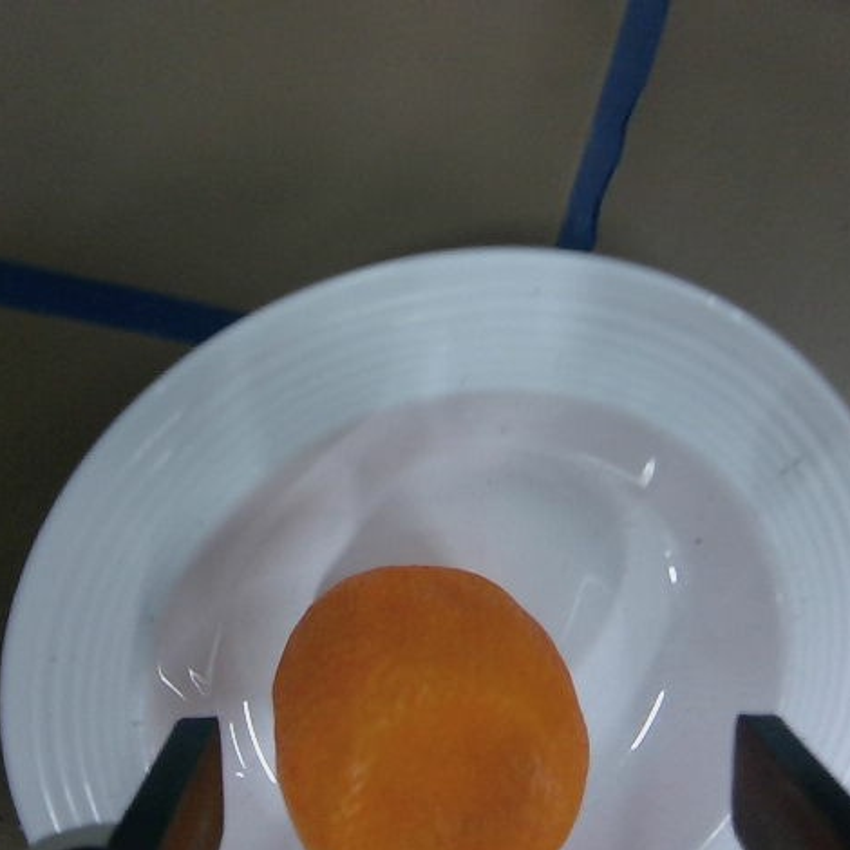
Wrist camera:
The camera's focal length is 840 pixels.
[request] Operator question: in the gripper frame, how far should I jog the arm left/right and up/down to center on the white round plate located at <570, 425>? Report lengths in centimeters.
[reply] Right by 2.6 cm, up by 5.6 cm.
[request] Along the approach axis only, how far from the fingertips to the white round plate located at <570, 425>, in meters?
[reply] Roughly 0.043 m.
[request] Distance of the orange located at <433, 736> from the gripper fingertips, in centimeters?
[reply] Roughly 0.7 cm.
